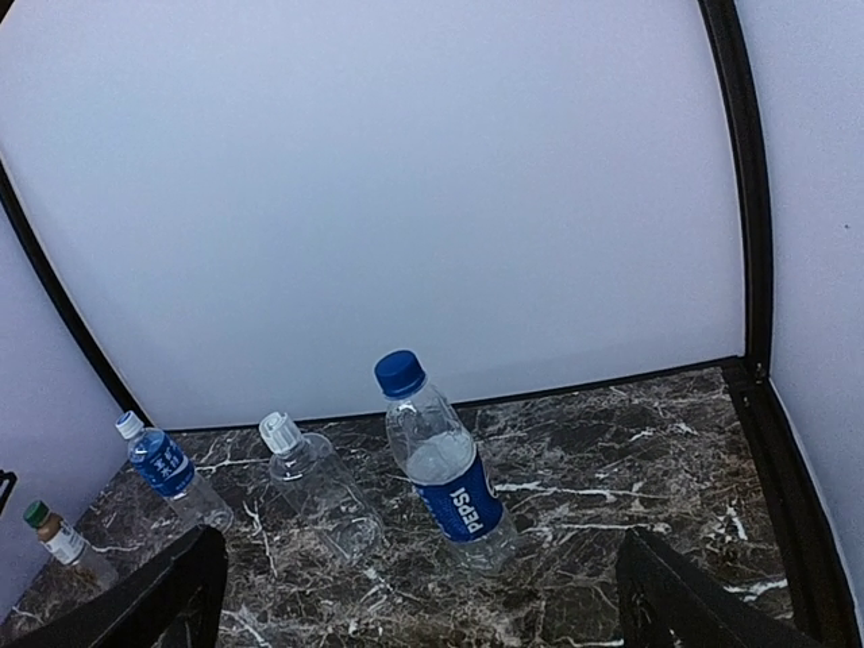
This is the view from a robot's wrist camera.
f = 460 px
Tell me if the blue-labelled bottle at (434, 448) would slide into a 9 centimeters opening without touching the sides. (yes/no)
yes
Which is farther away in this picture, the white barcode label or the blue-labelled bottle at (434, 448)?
the white barcode label
